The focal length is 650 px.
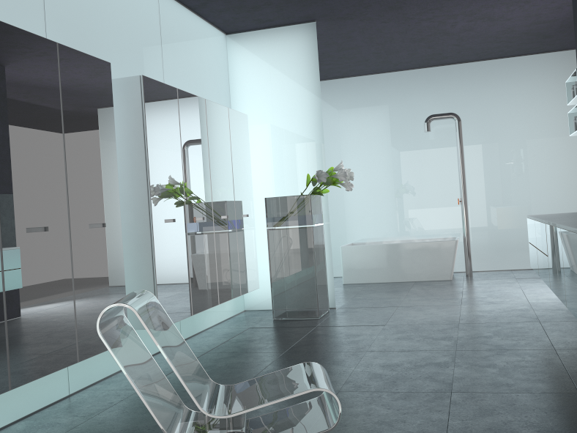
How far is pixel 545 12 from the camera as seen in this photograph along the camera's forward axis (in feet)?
28.9

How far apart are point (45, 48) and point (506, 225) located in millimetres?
9151

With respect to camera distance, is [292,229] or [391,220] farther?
[391,220]

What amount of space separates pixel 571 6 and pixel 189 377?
763 centimetres

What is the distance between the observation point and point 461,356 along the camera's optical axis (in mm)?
5400

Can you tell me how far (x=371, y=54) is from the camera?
10.6 meters

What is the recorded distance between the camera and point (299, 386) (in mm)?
3600

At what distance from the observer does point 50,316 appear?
13.9ft

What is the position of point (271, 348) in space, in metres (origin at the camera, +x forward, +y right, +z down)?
(6.28, -0.17, 1.27)

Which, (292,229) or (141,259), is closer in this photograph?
(141,259)

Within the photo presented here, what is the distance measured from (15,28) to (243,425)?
2.80 metres

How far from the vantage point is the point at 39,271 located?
4.16 m

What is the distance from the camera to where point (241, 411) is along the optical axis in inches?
137

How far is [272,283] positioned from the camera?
7905 millimetres

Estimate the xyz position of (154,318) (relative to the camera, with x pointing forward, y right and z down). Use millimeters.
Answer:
(3690, -761, 576)

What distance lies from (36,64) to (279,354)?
3.24 m

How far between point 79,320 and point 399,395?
2.26 metres

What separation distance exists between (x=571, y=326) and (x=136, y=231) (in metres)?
4.23

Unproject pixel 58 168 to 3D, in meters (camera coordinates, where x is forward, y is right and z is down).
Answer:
(4.41, -1.56, -0.33)

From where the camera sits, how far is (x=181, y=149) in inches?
249

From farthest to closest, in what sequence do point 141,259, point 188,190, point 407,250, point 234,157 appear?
point 407,250 → point 234,157 → point 188,190 → point 141,259

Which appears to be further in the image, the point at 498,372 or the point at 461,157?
the point at 461,157

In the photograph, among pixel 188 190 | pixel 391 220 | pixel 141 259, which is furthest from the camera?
pixel 391 220
